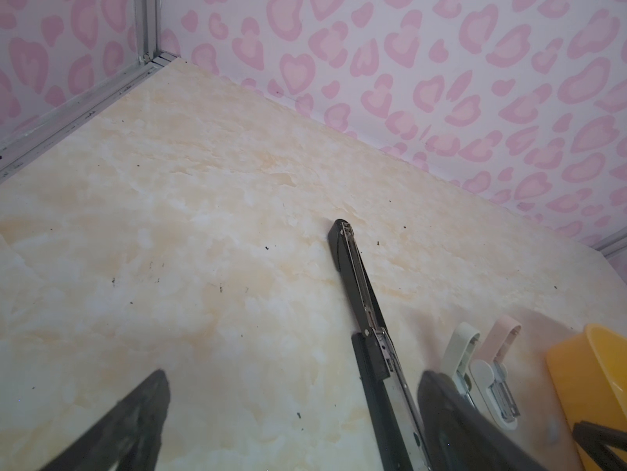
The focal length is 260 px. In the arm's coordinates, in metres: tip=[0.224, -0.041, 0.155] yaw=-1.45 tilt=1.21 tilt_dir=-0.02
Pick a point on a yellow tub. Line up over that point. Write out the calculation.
Yellow tub: at (599, 383)
Going straight down, the gripper lands at: (218, 439)
Error right in the picture ≈ 0.401 m
Error up in the picture ≈ 0.050 m
Picture right, in the arm's axes = (cos(yaw), sin(yaw)) = (cos(-1.45), sin(-1.45)) = (0.121, -0.993)
Picture up, in the arm's axes = (-sin(yaw), cos(yaw)) = (0.993, 0.121)
Move = error right × picture right + error up × picture up = 0.401 × (0.121, -0.993) + 0.050 × (0.993, 0.121) = (0.098, -0.392) m
Goal = tip + move = (0.224, -0.041) + (0.098, -0.392) = (0.322, -0.433) m
Distance to move = √(0.098² + (-0.392)²) = 0.404 m
Already lined up (within 0.02 m)? 0.404 ≥ 0.02, so no
